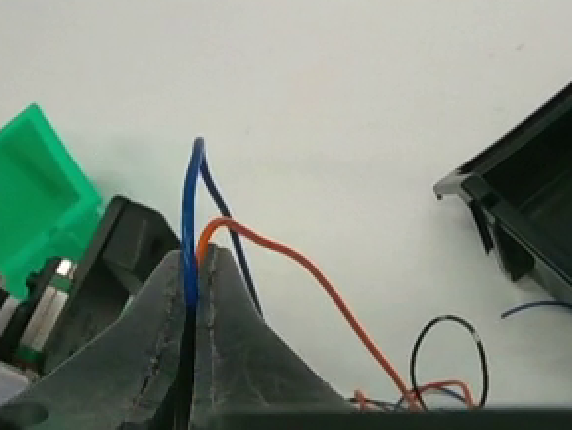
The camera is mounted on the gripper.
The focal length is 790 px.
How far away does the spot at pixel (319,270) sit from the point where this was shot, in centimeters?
46.9 centimeters
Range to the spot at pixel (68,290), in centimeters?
23.8 centimeters
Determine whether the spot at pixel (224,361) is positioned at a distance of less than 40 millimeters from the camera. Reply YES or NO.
NO
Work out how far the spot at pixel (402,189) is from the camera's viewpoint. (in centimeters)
48.0 centimeters
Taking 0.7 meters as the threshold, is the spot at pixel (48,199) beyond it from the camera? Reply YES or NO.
NO
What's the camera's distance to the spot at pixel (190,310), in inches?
4.4 inches
